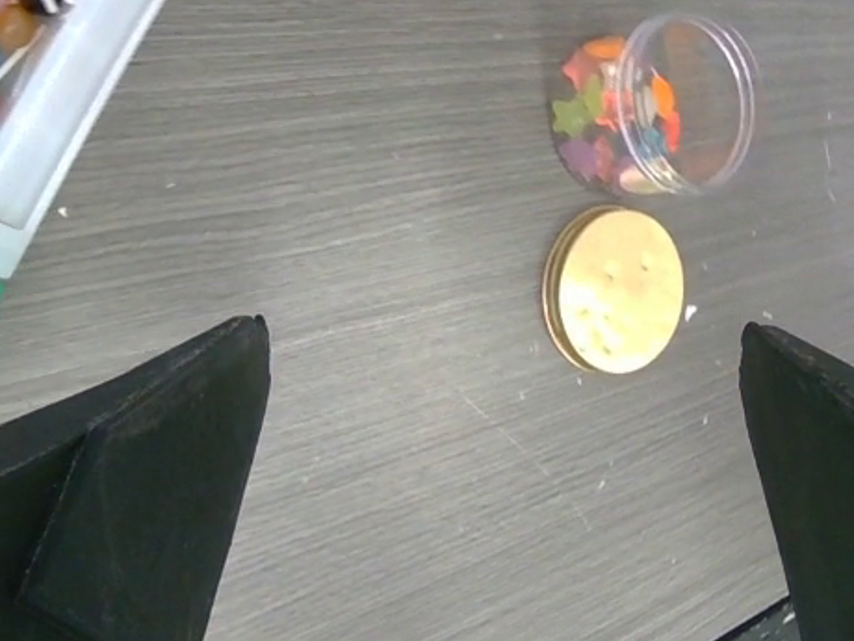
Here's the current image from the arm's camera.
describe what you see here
a gripper's two black fingers are over a grey wood-grain surface with a round gold lid-like object and a clear tipped-over jar of colorful little pieces, plus part of a whitish container in the corner.
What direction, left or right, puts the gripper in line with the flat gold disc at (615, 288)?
Right
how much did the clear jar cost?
can't tell from the photo.
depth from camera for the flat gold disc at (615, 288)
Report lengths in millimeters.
About 400 mm
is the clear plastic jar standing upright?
no, it's lying on its side.
